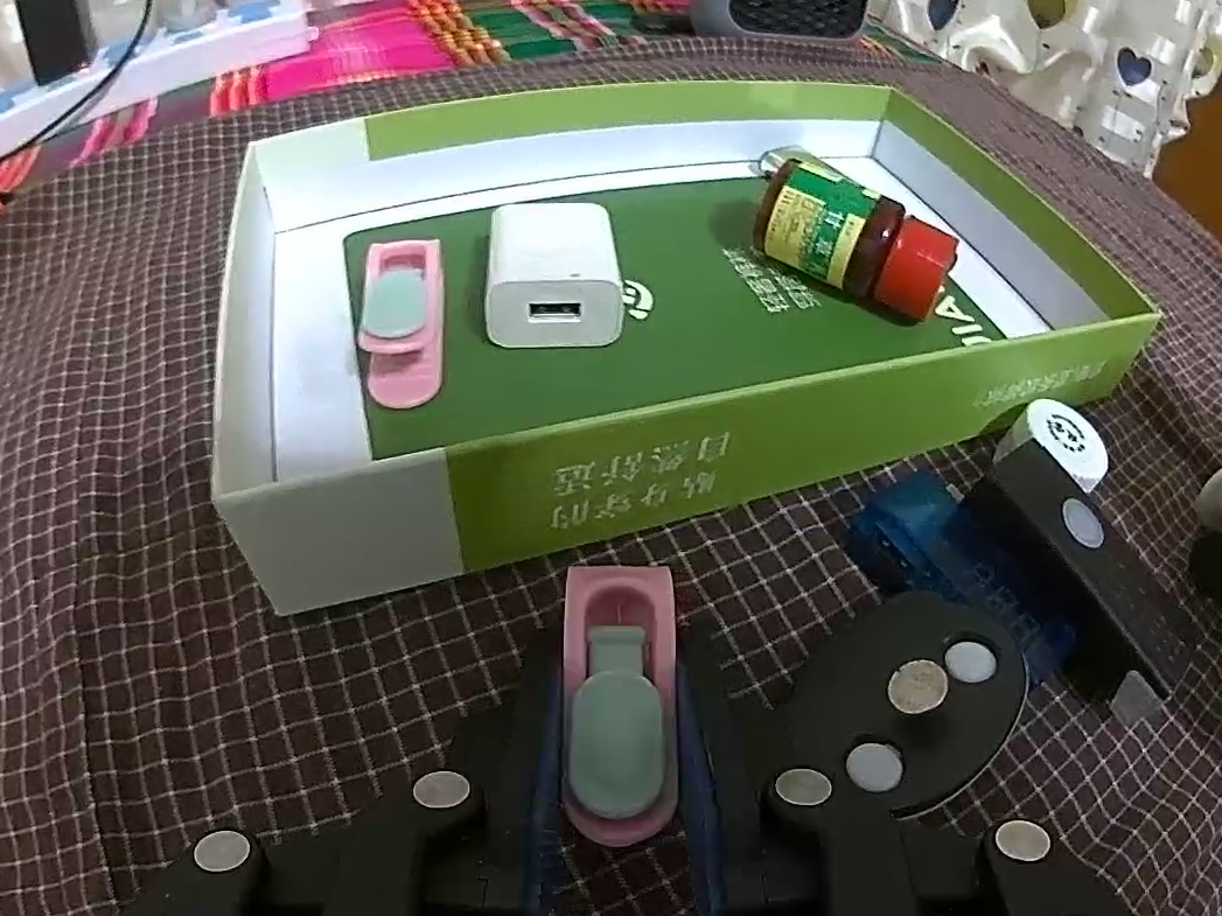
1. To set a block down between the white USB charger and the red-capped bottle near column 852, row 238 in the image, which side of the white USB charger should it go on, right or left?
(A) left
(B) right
B
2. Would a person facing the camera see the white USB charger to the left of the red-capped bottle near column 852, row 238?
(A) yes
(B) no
B
